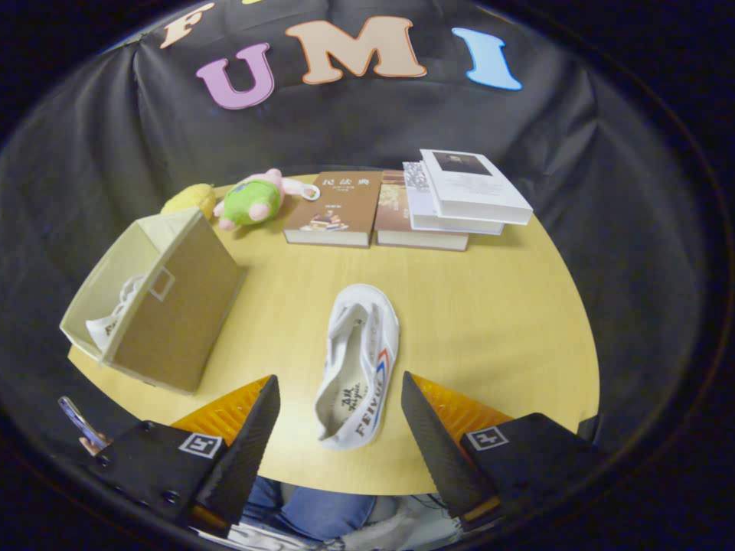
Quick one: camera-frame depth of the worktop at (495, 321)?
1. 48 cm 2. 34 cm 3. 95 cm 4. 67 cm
2

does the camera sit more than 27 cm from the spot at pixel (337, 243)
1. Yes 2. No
1

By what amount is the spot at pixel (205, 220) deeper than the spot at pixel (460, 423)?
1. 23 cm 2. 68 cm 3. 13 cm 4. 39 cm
1

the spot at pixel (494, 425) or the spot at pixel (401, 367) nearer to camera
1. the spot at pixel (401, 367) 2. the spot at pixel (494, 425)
2

